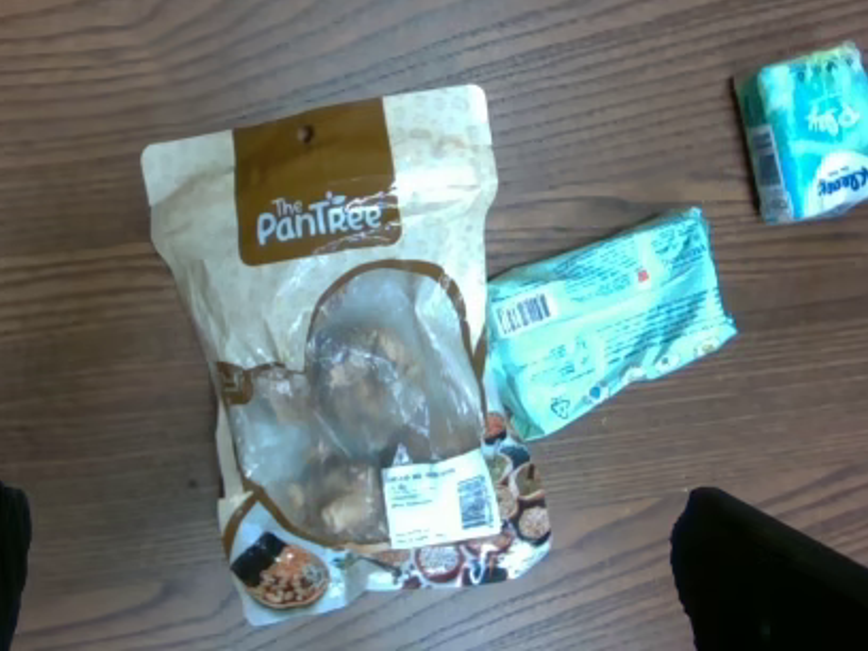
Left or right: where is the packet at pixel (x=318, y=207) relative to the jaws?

left

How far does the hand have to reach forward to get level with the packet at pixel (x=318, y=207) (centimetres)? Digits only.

20.1

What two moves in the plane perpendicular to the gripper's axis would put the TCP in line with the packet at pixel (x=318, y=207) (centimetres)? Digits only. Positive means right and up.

-1.2, -3.2

